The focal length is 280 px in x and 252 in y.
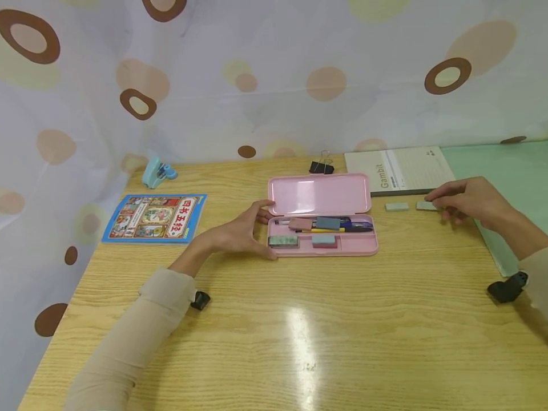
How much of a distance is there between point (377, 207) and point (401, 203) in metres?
0.05

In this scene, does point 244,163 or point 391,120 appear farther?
point 244,163

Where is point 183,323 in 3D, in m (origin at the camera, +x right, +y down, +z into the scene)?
(-0.154, 0.222, 0.478)

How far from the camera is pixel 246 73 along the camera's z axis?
0.52 metres

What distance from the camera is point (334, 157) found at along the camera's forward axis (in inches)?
26.26

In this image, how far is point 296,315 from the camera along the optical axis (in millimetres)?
457

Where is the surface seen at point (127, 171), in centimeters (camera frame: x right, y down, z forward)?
(-37.3, -9.6, 71.8)

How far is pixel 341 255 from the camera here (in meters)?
0.51

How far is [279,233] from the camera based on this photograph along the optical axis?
54.9 centimetres

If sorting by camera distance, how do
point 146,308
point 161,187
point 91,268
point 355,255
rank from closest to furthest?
point 146,308 < point 355,255 < point 91,268 < point 161,187

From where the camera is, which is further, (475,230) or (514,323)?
(475,230)

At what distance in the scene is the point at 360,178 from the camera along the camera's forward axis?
0.56 m

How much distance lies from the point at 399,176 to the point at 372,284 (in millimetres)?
266

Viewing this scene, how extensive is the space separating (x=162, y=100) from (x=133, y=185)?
0.26 m

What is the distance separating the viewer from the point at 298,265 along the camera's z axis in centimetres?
51.3

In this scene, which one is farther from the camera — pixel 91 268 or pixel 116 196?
pixel 116 196

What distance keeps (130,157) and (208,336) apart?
19.85 inches

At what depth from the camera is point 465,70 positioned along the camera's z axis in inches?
19.69

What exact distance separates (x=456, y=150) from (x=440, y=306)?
0.40 m

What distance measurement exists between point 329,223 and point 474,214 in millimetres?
232

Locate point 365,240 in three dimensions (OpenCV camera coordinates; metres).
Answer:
(0.166, 0.071, 0.514)

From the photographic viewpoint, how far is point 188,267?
1.426 feet

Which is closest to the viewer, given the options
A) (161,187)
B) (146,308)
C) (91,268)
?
(146,308)
